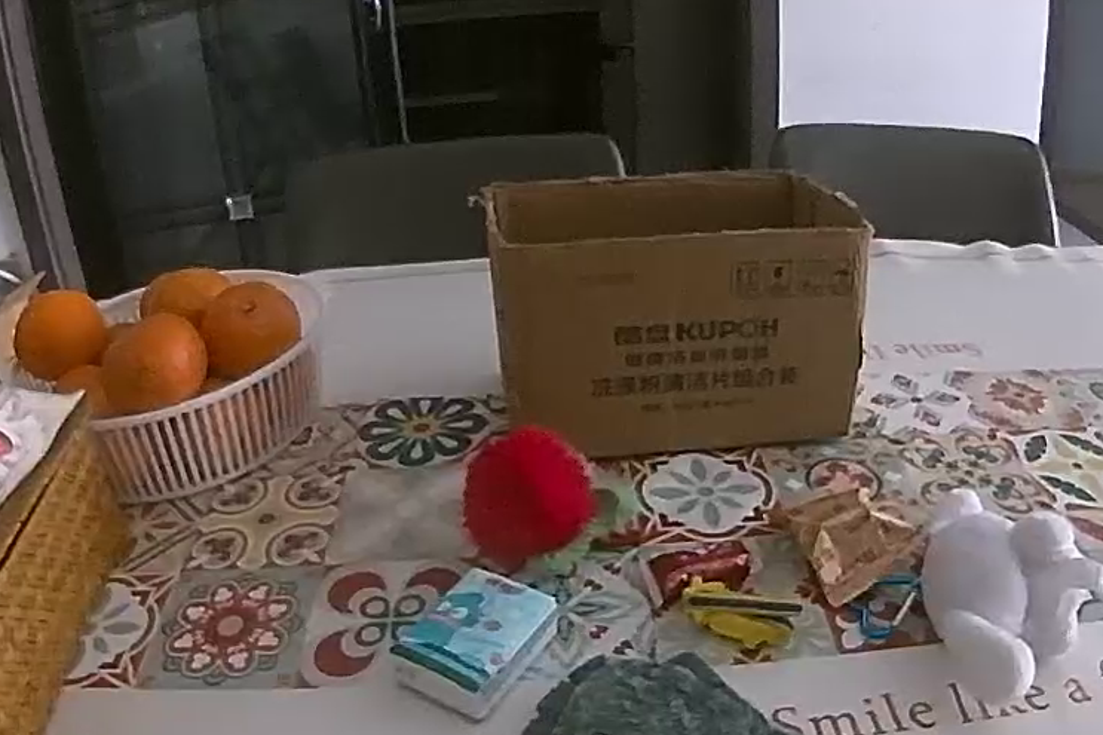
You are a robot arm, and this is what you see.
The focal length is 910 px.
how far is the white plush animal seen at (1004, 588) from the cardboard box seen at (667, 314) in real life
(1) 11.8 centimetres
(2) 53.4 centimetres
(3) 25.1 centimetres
3
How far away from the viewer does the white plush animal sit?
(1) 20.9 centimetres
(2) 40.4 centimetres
2
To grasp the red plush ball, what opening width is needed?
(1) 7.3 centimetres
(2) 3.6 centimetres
1
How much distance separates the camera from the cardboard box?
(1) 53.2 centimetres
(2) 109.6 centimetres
1
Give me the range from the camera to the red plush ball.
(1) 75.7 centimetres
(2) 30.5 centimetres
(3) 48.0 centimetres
3
